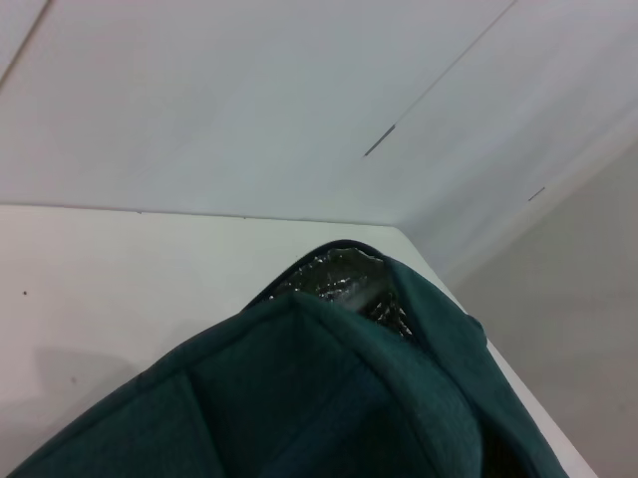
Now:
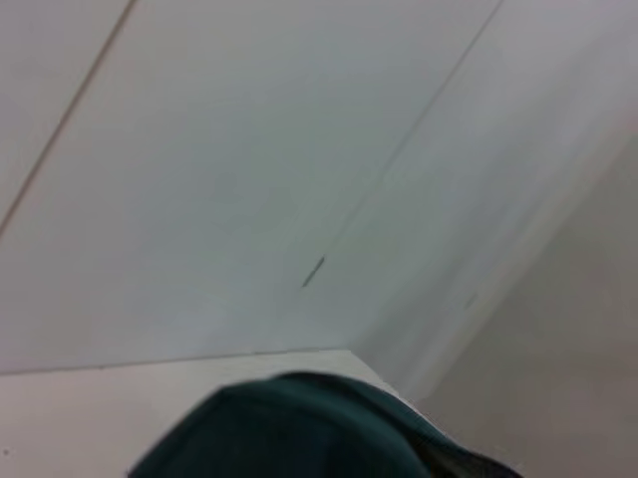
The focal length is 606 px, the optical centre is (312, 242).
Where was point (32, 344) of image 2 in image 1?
[61, 175]
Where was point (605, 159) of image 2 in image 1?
out of view
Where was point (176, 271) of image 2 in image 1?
[229, 118]
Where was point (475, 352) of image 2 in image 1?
[522, 246]
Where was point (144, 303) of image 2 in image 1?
[188, 149]
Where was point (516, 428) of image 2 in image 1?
[547, 328]
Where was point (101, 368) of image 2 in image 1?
[136, 211]
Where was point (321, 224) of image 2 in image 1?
[399, 88]
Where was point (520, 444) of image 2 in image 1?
[547, 344]
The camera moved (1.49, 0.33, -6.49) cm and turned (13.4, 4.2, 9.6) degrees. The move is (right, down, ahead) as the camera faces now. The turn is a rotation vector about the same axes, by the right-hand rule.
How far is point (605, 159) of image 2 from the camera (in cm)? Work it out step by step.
Match in image 1: out of view, so can't triangulate
Depth ≈ 141.0 cm
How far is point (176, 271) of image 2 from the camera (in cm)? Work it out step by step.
Match in image 1: (229, 118)
Lens distortion: small
With the camera's turn undone = (229, 118) rotated by (-13.4, -4.2, -9.6) degrees = (177, 279)
Shift in y = 279 - 271 = 8 px, too small to triangulate
Depth ≈ 50.8 cm
